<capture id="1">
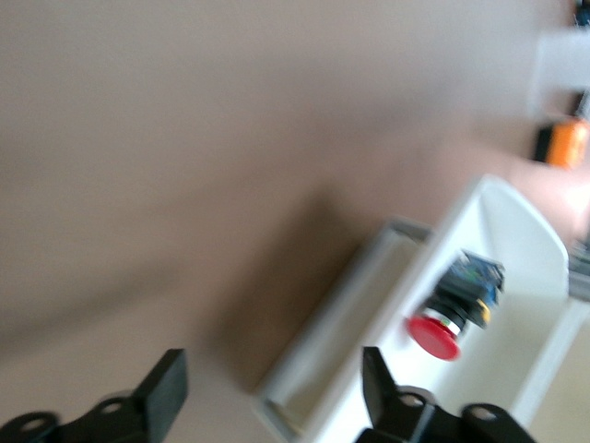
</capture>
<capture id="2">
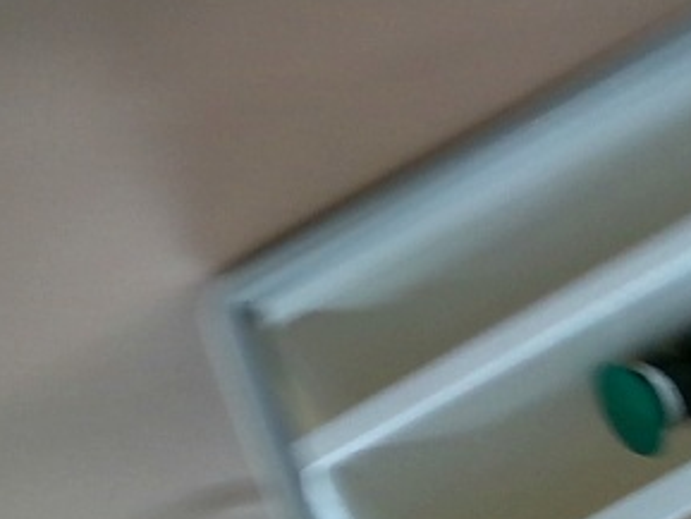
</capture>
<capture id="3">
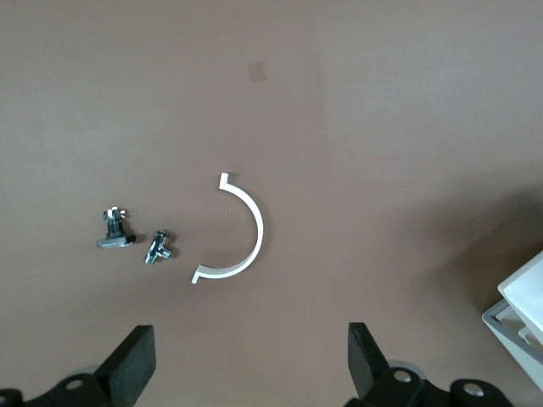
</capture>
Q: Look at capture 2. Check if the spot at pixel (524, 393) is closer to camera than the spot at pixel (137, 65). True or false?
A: false
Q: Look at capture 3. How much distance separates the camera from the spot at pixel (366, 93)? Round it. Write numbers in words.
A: twenty inches
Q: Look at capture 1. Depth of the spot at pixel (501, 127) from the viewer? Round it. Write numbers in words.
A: twenty-four inches
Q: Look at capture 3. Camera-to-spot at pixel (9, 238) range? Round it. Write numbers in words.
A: twenty-two inches
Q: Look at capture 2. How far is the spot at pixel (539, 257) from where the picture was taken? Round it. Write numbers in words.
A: fourteen inches
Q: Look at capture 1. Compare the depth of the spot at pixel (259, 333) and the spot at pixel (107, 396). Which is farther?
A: the spot at pixel (259, 333)
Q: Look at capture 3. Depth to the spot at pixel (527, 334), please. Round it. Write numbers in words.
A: twenty inches
